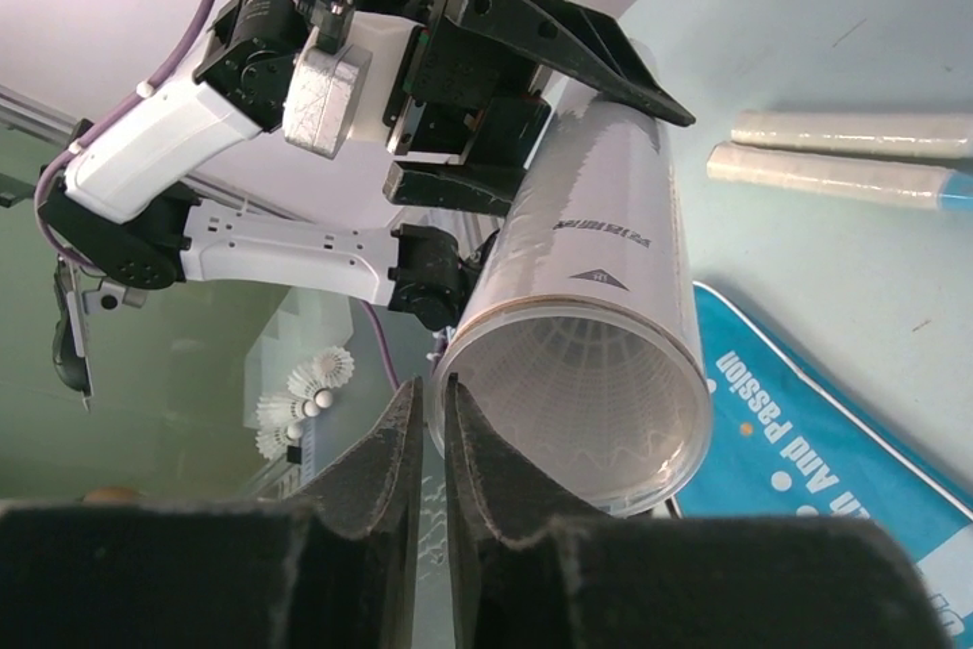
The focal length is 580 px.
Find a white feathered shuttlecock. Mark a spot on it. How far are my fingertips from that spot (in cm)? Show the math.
Where the fingertips would meet: pixel (433, 391), depth ≈ 14.9 cm
White feathered shuttlecock: pixel (322, 375), depth ≈ 90.5 cm
Ahead = object depth - fingertip depth = 90.5 - 14.9 = 75.6 cm
Right of the fingertips ≈ -18.1 cm
Down from the fingertips ≈ 6.1 cm
Straight-line distance = √(ahead² + right² + down²) = √(75.6² + (-18.1)² + 6.1²) = 78.0 cm
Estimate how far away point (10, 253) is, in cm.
133.1
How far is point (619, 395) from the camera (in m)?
0.167
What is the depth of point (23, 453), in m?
1.800
